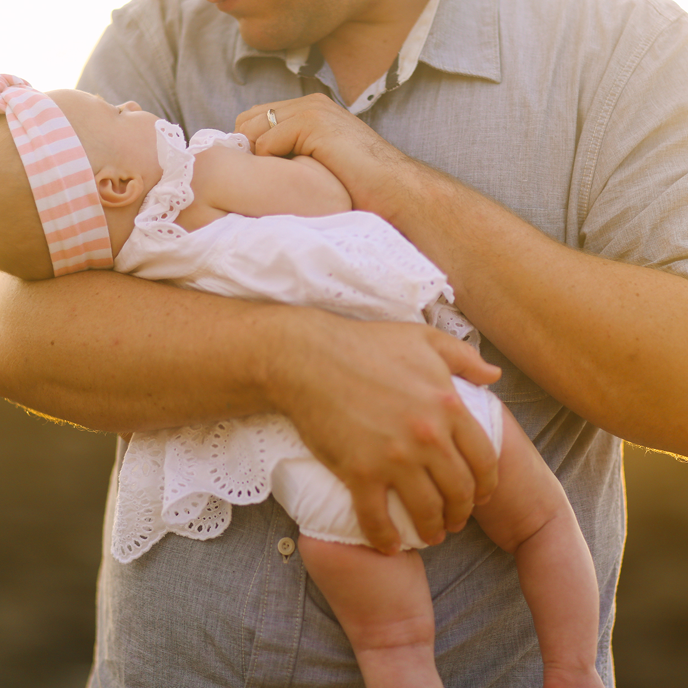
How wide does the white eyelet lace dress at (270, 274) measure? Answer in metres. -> 0.242 meters or so.
